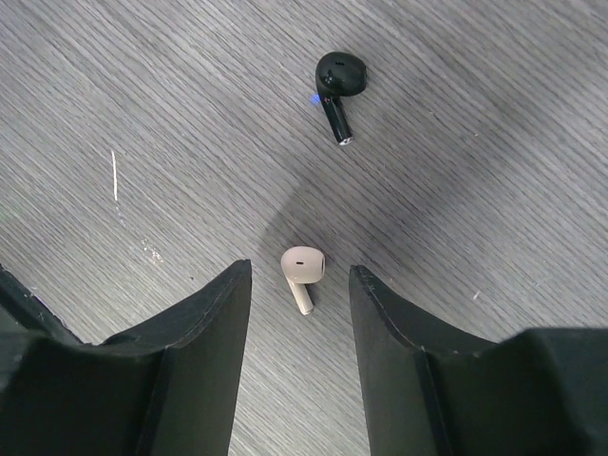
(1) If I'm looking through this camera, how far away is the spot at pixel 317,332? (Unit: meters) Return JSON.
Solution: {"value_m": 0.167}
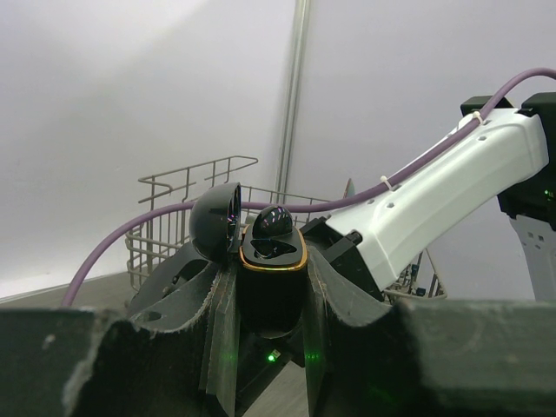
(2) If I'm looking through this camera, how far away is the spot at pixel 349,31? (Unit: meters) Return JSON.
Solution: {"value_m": 0.907}
